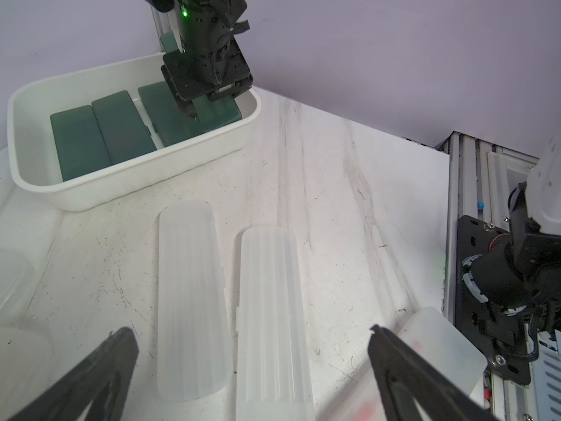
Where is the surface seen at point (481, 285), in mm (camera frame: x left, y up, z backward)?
(-244, -85, -316)

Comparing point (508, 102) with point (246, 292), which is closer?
point (246, 292)

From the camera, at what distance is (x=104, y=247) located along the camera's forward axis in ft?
0.97

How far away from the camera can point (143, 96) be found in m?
0.43

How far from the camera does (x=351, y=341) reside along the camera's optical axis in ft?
0.93

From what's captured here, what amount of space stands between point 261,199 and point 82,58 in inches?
18.91

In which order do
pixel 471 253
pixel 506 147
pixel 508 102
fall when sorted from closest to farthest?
pixel 471 253 < pixel 508 102 < pixel 506 147

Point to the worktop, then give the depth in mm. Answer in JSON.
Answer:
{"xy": [344, 219], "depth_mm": 375}

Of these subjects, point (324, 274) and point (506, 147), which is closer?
point (324, 274)

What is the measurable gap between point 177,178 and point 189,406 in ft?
0.93

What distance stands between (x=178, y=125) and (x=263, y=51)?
0.30m

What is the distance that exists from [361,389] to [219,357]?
0.15 m

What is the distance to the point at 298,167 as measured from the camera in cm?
42.1

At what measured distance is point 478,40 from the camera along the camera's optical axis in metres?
0.42

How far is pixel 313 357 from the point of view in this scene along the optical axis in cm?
26.9

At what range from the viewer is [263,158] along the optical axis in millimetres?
423

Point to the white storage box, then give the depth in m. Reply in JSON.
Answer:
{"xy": [129, 175], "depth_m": 0.306}

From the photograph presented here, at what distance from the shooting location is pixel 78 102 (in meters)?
0.39

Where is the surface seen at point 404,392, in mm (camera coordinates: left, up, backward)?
(-41, -57, -84)
